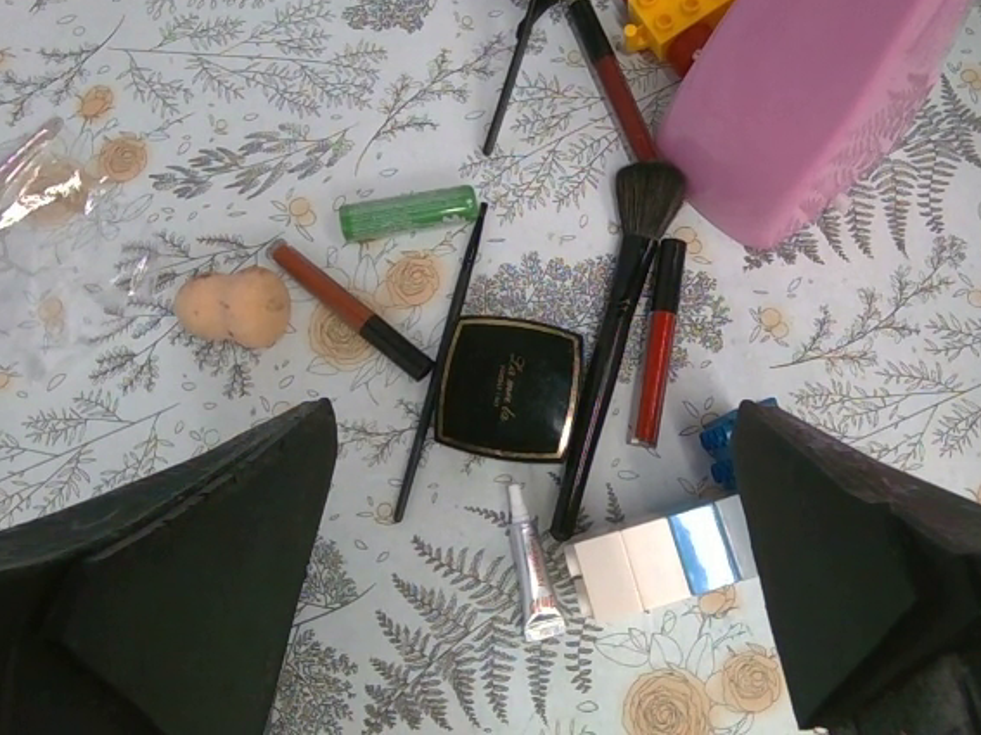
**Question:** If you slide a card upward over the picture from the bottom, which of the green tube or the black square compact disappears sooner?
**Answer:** the black square compact

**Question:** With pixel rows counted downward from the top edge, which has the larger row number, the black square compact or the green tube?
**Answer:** the black square compact

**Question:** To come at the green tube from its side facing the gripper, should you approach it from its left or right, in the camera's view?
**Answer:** right

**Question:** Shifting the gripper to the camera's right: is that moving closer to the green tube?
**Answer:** no

